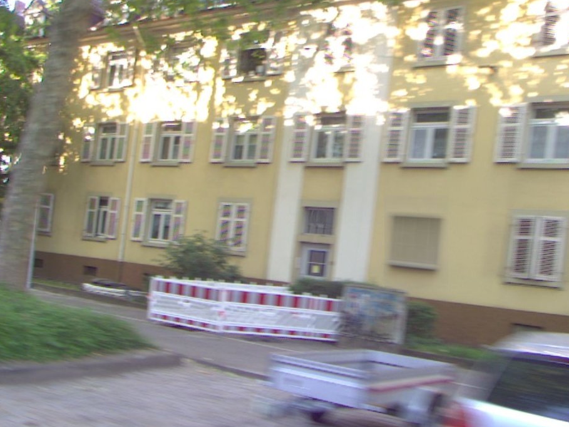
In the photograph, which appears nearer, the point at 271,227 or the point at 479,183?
the point at 479,183

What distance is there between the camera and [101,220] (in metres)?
25.5

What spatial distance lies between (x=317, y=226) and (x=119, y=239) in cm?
840

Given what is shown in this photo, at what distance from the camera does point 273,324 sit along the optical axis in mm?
15729

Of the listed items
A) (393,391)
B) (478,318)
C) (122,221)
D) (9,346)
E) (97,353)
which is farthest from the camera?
(122,221)

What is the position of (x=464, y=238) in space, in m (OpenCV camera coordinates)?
(5.00, 0.68, 17.08)

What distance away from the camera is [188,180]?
22.9 metres

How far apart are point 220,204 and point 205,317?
6.62 m

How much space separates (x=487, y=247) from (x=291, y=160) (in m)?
6.93

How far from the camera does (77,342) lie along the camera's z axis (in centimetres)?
841

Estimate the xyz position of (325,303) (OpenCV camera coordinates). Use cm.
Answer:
(95, 200, 1412)

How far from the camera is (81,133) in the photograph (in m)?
26.6

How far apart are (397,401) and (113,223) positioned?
20.3 m

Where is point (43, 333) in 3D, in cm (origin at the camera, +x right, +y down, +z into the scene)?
(-317, 152, 809)

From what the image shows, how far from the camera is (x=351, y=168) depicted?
1919 cm

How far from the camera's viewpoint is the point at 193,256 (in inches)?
713

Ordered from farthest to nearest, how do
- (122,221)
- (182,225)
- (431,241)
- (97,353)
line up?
(122,221) > (182,225) > (431,241) > (97,353)

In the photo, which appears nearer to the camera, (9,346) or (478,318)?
(9,346)

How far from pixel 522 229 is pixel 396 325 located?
5144 mm

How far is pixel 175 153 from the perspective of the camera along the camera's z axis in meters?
23.9

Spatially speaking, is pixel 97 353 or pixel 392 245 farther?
pixel 392 245

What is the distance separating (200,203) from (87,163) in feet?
21.3

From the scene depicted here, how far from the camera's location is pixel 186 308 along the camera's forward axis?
15.4m
